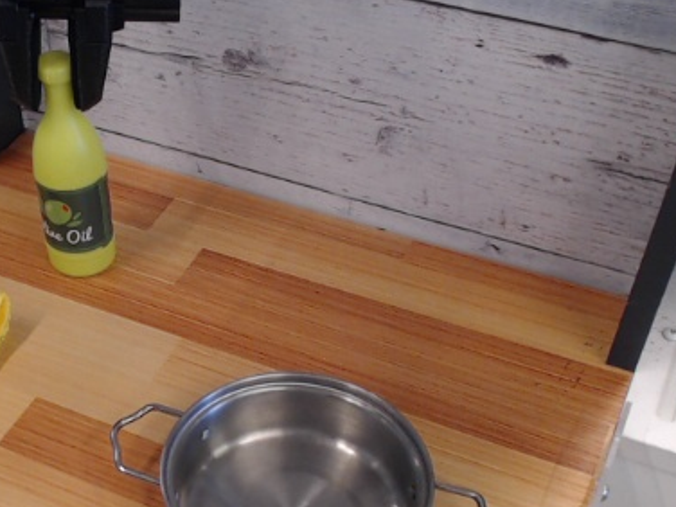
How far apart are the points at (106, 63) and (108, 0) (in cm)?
2.9
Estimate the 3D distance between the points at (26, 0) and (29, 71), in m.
0.030
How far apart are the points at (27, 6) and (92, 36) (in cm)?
2.8
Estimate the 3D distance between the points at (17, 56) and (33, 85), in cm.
1.6
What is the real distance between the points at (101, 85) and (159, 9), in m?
0.040
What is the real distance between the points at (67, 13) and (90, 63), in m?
0.022
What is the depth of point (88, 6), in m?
0.434
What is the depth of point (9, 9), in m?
0.434
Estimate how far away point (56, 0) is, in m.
0.442
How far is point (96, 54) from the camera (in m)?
0.451
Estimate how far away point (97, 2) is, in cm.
43.4
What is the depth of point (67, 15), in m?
0.447
